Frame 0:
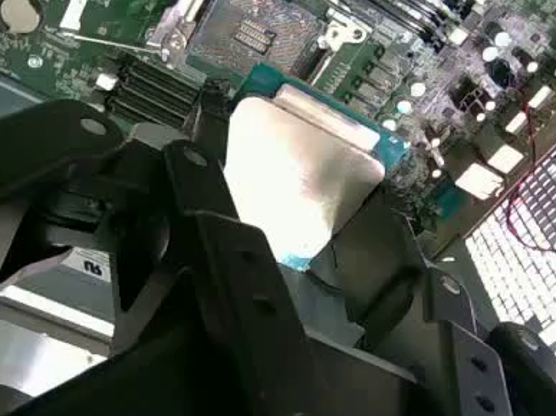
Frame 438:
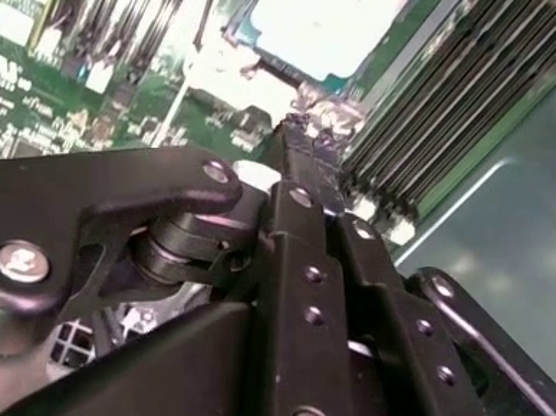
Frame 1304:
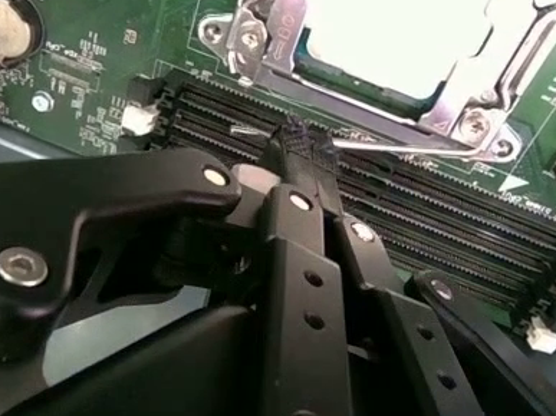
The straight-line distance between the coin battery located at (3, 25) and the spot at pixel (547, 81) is 6.5in.
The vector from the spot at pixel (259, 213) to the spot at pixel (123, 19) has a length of 3.8in.
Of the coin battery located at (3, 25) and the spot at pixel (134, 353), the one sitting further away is the coin battery located at (3, 25).
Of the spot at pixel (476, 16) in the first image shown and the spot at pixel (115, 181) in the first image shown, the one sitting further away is the spot at pixel (476, 16) in the first image shown.
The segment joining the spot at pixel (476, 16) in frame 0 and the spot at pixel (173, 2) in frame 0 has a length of 6.0in.
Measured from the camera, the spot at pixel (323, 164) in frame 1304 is 5.9in away.
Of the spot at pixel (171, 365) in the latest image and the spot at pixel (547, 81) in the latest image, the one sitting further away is the spot at pixel (547, 81) in the latest image.
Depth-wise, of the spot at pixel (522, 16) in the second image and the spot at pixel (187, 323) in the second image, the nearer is the spot at pixel (187, 323) in the second image.
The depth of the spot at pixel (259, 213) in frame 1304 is 4.6in.
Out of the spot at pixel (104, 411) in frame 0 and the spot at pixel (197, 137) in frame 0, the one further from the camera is the spot at pixel (197, 137) in frame 0.
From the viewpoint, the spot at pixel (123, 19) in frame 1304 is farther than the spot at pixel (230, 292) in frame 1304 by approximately 2.6in.
